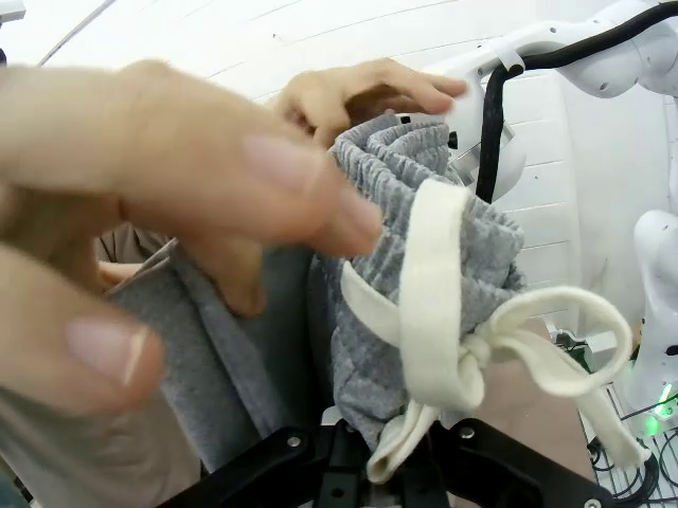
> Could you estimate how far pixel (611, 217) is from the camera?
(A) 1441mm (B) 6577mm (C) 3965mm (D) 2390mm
(A)
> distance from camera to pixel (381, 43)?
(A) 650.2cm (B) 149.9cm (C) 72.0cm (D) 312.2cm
(B)
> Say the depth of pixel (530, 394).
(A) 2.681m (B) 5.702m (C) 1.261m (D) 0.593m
(D)
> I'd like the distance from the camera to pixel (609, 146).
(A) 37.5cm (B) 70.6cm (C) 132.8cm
(C)
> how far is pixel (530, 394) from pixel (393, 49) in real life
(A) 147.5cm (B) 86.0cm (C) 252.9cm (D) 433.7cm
(A)
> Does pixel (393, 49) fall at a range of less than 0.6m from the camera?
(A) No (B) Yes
(A)
